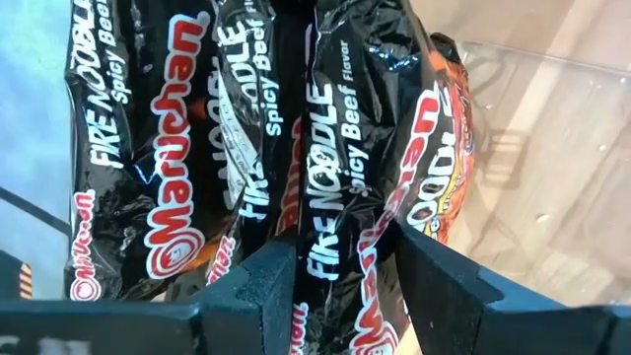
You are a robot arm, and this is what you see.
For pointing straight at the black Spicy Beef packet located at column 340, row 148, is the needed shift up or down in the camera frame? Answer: In the camera picture, the jaws need to travel toward the black Spicy Beef packet located at column 340, row 148 by going up.
